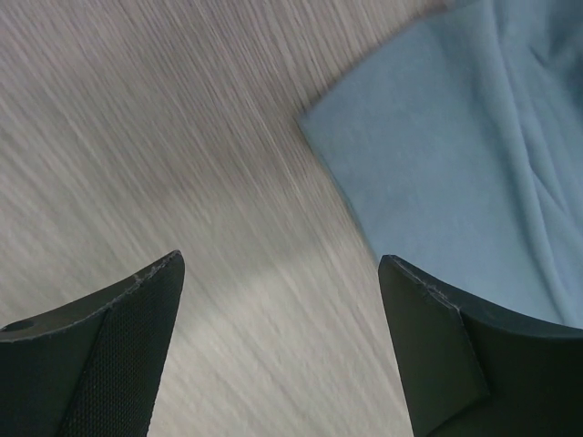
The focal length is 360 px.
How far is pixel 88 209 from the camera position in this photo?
171mm

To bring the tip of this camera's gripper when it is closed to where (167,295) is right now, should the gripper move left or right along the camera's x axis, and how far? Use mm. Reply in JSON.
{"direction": "left", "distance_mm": 42}

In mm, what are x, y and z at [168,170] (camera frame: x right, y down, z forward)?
(-62, -25, 177)

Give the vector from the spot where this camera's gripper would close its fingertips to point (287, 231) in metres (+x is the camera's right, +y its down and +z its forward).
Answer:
(0.001, -0.012, 0.054)

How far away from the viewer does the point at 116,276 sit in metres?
0.183

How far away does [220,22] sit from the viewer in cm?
16.7

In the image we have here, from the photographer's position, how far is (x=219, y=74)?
17.3cm

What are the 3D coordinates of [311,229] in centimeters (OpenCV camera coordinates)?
(1.1, 0.5, 20.7)

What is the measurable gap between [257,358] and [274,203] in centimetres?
9.7

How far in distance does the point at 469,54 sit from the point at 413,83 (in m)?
0.041

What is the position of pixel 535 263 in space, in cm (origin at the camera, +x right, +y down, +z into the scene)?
(18.3, 3.2, 26.6)

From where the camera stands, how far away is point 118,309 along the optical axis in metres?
0.092

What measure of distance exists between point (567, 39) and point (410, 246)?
16.4cm

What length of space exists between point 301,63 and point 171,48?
0.208ft

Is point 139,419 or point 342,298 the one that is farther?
point 342,298

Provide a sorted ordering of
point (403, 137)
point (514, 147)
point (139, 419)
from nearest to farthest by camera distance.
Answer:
point (139, 419), point (403, 137), point (514, 147)

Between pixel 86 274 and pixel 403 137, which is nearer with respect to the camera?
pixel 86 274

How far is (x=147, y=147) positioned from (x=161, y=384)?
135mm

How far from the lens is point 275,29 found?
17.5 centimetres

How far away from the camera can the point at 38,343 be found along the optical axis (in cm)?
6.2

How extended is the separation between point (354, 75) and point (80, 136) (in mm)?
140

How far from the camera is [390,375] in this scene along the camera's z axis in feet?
0.830

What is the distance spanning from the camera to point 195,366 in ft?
0.683

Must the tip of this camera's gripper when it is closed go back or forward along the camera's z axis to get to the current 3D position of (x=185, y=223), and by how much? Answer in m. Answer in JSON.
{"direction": "forward", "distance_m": 0.037}

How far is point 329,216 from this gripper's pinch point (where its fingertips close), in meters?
0.067

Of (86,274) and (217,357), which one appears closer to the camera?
(86,274)

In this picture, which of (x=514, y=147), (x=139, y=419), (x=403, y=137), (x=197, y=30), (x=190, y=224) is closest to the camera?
(x=139, y=419)
